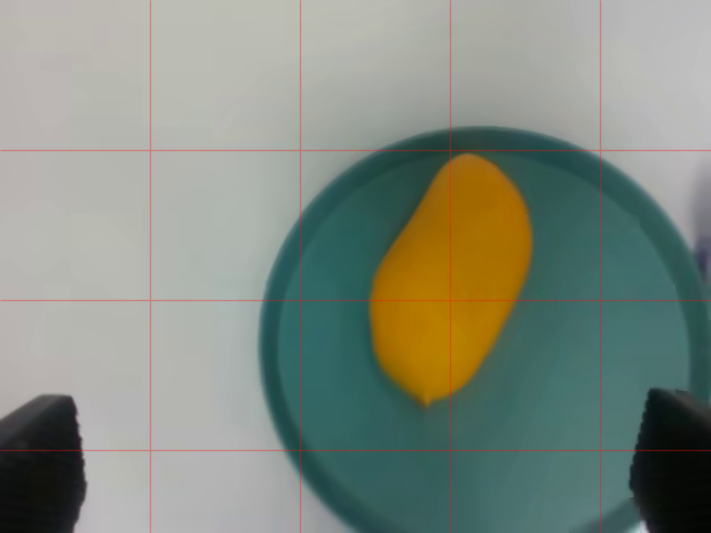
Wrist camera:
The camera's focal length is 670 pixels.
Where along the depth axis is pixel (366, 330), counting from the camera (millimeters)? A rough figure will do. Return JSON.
{"answer_mm": 353}

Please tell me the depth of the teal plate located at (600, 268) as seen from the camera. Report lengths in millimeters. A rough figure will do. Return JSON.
{"answer_mm": 352}

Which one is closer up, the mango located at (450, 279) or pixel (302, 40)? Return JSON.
{"answer": "mango located at (450, 279)"}

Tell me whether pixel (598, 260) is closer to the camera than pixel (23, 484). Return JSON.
{"answer": false}

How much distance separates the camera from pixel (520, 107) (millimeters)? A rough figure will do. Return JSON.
{"answer_mm": 377}

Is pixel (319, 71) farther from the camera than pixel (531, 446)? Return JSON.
{"answer": true}

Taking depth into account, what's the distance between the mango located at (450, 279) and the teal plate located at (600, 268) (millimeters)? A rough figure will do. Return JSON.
{"answer_mm": 103}

